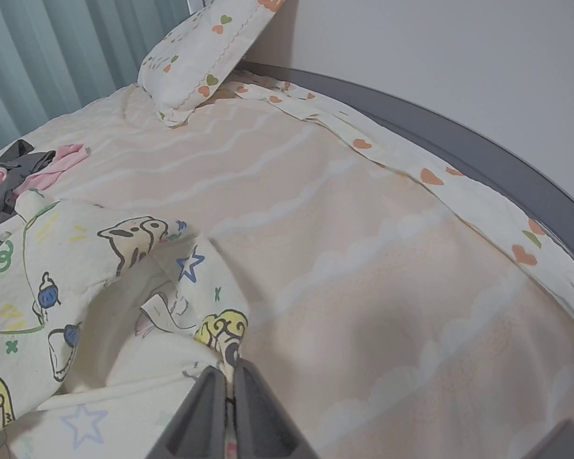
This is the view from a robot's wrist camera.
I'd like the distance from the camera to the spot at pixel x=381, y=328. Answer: roughly 12.7 centimeters
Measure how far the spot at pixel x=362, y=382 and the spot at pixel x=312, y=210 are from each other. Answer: roughly 12.3 centimeters
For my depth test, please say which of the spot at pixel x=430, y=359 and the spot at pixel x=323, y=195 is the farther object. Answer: the spot at pixel x=323, y=195
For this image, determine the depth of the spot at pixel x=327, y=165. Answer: roughly 22.9 centimeters
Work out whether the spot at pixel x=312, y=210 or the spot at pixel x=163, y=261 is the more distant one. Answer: the spot at pixel x=312, y=210
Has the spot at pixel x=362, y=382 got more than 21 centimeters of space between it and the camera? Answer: nope
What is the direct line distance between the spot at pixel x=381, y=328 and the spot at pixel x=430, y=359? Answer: roughly 3.2 centimeters
